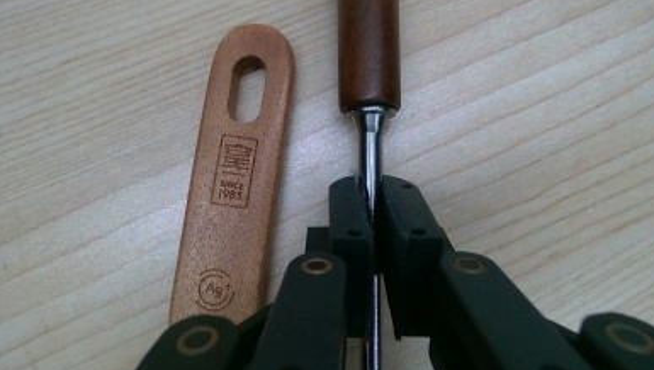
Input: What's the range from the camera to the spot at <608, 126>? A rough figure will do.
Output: 11 centimeters
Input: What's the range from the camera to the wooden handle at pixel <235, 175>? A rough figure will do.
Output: 11 centimeters
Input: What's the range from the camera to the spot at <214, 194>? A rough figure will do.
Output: 11 centimeters
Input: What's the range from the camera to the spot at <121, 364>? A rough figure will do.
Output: 11 centimeters
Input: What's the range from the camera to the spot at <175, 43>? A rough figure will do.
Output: 12 centimeters
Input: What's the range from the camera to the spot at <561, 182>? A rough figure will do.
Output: 11 centimeters
